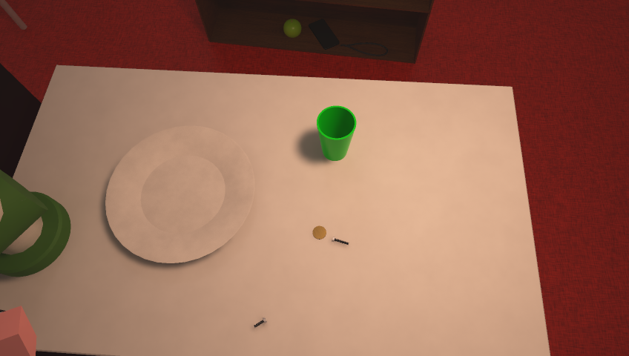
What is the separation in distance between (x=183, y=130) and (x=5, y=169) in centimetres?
46.5

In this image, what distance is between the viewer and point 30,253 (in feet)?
2.290

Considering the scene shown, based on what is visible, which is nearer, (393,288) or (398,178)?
(393,288)

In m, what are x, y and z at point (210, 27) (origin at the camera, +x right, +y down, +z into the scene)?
(-0.451, -0.654, 1.888)

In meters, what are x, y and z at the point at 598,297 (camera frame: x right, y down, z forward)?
(0.942, 0.394, 1.443)

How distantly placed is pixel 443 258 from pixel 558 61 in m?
1.525

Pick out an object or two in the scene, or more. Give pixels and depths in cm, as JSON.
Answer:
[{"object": "plate", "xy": [179, 194], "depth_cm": 77.0}]

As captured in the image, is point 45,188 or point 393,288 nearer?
point 393,288

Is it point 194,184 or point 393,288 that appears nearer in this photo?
point 393,288

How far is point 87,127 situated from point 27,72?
134.4 centimetres

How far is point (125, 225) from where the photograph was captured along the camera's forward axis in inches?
29.01

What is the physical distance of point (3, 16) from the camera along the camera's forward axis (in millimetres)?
1994

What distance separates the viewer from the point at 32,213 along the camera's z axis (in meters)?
0.647

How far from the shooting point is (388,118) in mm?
833

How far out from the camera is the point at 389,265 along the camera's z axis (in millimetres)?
717

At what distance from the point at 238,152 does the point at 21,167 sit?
403mm

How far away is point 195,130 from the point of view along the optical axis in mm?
808

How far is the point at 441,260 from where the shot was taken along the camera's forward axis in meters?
0.719
